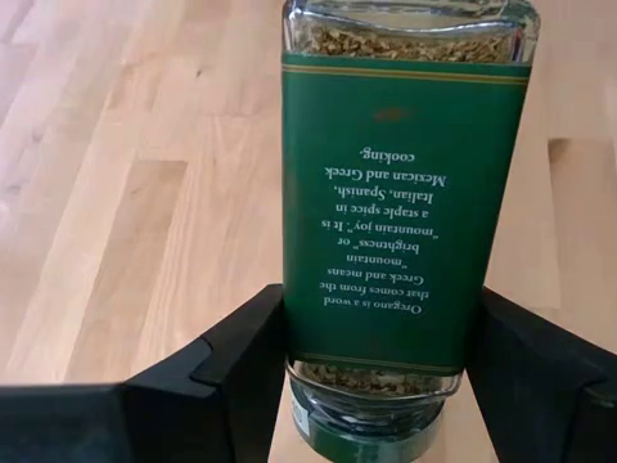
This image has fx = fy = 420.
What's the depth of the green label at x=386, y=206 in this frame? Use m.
Approximately 0.073 metres.

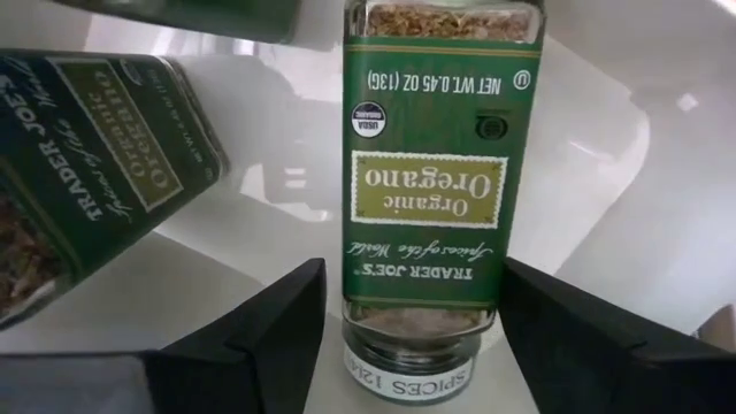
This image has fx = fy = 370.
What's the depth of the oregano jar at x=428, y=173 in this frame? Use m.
Approximately 0.081 metres.

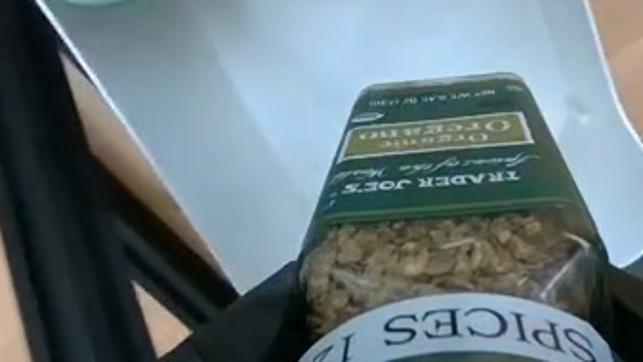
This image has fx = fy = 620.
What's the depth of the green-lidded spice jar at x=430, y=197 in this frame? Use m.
Approximately 0.091 metres.

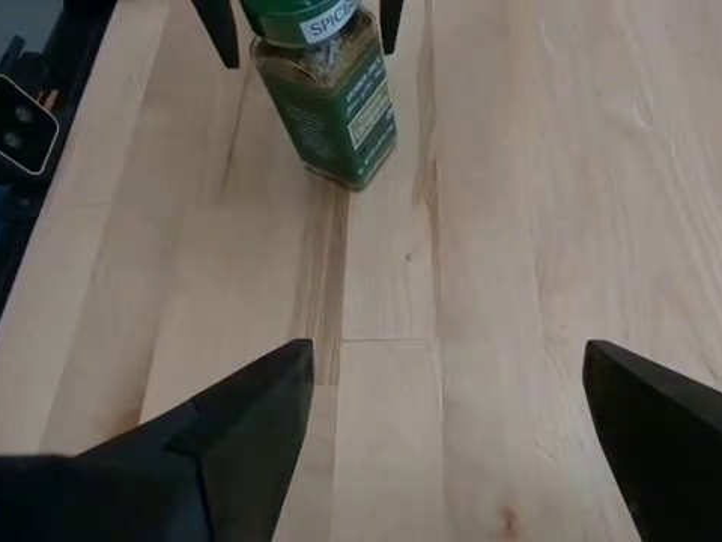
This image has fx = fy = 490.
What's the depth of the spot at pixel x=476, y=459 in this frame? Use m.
Approximately 0.200 metres.

